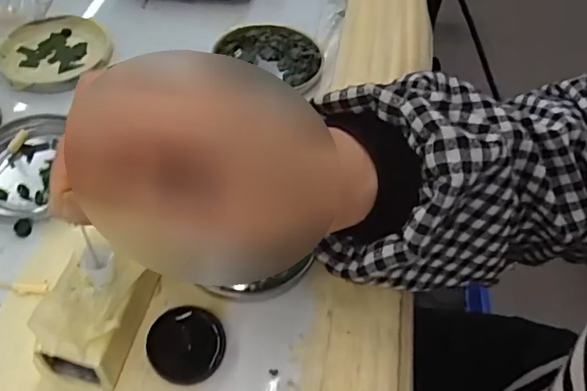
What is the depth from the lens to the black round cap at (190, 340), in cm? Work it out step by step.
Edges: (145, 345), (226, 345)
True span parallel to the image plane ~ 3.8 cm
Span in pixels = 226 - 145 = 81 px
Focal length ~ 560 px
Distance from the camera = focal length * true span / span in pixels = 560 * 3.8 / 81 = 26.3 cm
